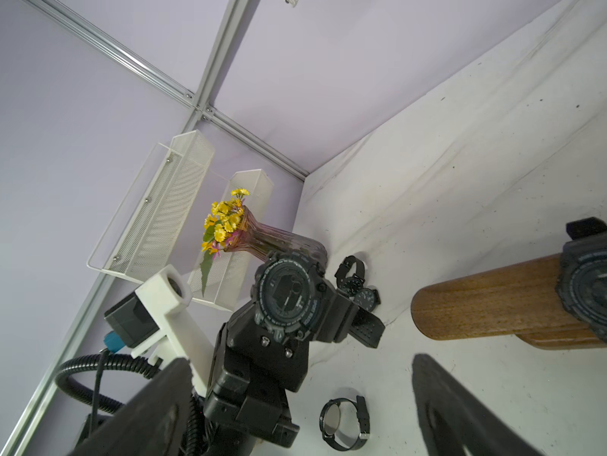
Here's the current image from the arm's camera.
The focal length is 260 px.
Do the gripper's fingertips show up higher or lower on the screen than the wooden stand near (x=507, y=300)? Lower.
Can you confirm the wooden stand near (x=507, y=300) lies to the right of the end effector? Yes.
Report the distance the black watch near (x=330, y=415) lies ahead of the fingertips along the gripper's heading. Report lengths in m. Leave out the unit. 0.166
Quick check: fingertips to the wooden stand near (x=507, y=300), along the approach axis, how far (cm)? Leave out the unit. 9.8
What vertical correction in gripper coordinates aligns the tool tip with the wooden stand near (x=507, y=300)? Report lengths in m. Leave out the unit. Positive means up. -0.057
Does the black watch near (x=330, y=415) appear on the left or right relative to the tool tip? right
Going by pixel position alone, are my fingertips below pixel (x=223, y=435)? No.
